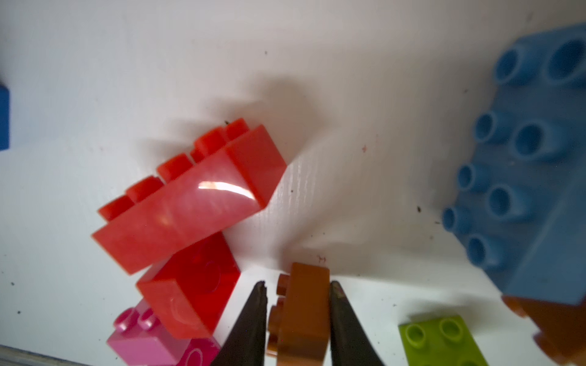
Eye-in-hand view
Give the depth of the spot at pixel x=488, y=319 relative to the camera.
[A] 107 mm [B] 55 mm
[A] 107 mm

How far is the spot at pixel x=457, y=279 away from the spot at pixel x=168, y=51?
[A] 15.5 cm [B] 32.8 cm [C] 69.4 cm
[A] 15.5 cm

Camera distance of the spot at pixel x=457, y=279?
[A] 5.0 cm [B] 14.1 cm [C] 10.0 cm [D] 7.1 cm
[C] 10.0 cm

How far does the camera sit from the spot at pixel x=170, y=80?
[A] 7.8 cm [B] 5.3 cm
[A] 7.8 cm

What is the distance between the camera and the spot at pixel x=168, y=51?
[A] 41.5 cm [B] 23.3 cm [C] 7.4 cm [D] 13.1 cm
[C] 7.4 cm

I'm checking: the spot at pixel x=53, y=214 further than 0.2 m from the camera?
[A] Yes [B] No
[B] No

